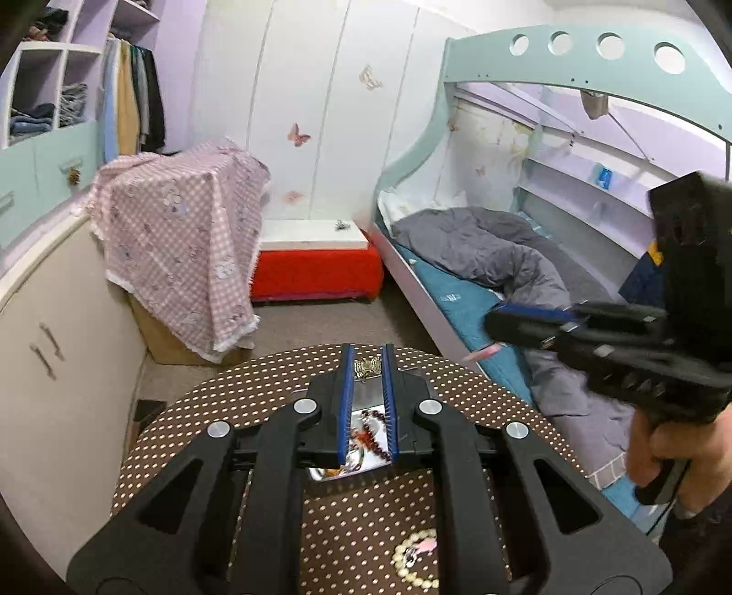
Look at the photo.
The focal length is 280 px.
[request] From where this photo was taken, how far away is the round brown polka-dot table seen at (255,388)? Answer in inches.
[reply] 12.0 in from the camera.
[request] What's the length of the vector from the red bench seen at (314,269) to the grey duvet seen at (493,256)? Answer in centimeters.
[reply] Just about 84.7 cm.
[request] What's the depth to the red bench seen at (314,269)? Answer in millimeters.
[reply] Somewhere near 1400 mm.
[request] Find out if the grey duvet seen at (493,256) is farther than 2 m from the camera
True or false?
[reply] False
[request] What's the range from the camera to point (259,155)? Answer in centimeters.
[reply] Point (259,155) sits about 131.4 cm away.
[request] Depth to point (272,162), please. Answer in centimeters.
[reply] Point (272,162) sits about 136.0 cm away.
